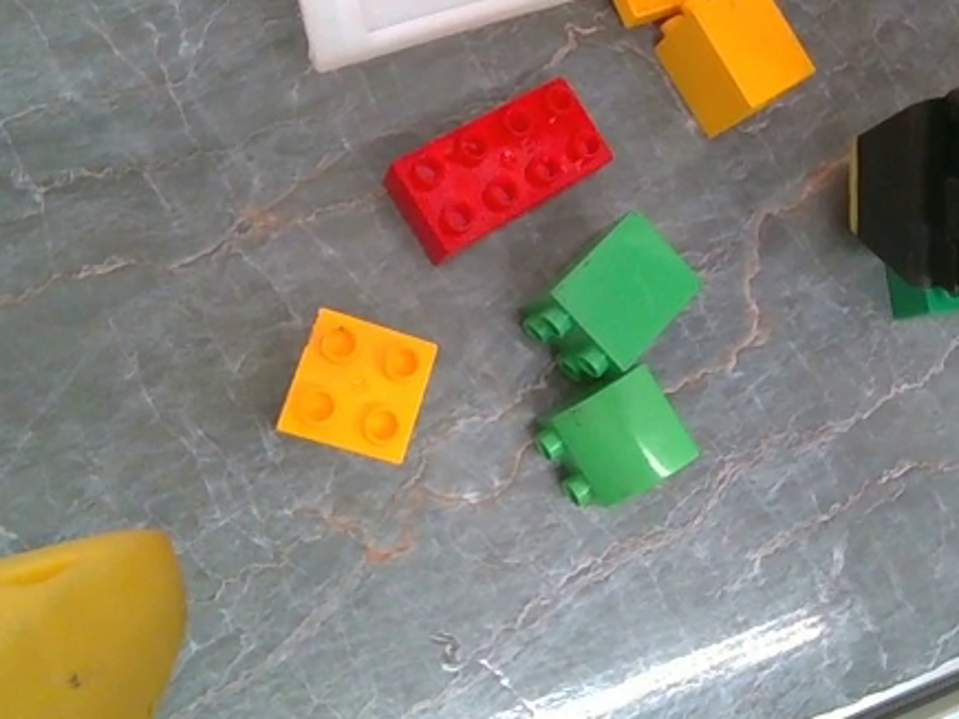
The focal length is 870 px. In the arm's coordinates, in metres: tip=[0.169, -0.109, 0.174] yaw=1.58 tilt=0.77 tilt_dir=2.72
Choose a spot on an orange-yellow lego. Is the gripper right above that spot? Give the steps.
Orange-yellow lego: pixel (733, 56)
Where the gripper would land: (376, 501)
Offset right in the picture ≈ 0.103 m
Offset up in the picture ≈ 0.140 m
Picture right, in the arm's axes = (cos(yaw), sin(yaw)) = (cos(1.58), sin(1.58)) = (-0.009, 1.000)
Picture up, in the arm's axes = (-sin(yaw), cos(yaw)) = (-1.000, -0.009)
Move = offset right × picture right + offset up × picture up = 0.103 × (-0.009, 1.000) + 0.140 × (-1.000, -0.009) = (-0.141, 0.102) m
Target = tip + move = (0.169, -0.109) + (-0.141, 0.102) = (0.028, -0.007) m
Length of the move = √((-0.141)² + 0.102²) = 0.174 m
Lined up (within 0.02 m)? 0.174 ≥ 0.02, so no
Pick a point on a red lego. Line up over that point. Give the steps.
Red lego: pixel (501, 168)
Where the gripper would land: (376, 501)
Offset right in the picture ≈ 0.030 m
Offset up in the picture ≈ 0.097 m
Picture right, in the arm's axes = (cos(yaw), sin(yaw)) = (cos(1.58), sin(1.58)) = (-0.009, 1.000)
Picture up, in the arm's axes = (-sin(yaw), cos(yaw)) = (-1.000, -0.009)
Move = offset right × picture right + offset up × picture up = 0.030 × (-0.009, 1.000) + 0.097 × (-1.000, -0.009) = (-0.097, 0.029) m
Target = tip + move = (0.169, -0.109) + (-0.097, 0.029) = (0.072, -0.080) m
Length of the move = √((-0.097)² + 0.029²) = 0.101 m
Lined up before the move (within 0.02 m)? 0.101 ≥ 0.02, so no
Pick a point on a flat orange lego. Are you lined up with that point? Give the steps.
Flat orange lego: pixel (358, 384)
Where the gripper would land: (376, 501)
Offset right in the picture ≈ -0.012 m
Offset up in the picture ≈ 0.029 m
Picture right, in the arm's axes = (cos(yaw), sin(yaw)) = (cos(1.58), sin(1.58)) = (-0.009, 1.000)
Picture up, in the arm's axes = (-sin(yaw), cos(yaw)) = (-1.000, -0.009)
Move = offset right × picture right + offset up × picture up = -0.012 × (-0.009, 1.000) + 0.029 × (-1.000, -0.009) = (-0.029, -0.012) m
Target = tip + move = (0.169, -0.109) + (-0.029, -0.012) = (0.140, -0.121) m
Length of the move = √((-0.029)² + (-0.012)²) = 0.031 m
Lined up (within 0.02 m)? 0.031 ≥ 0.02, so no
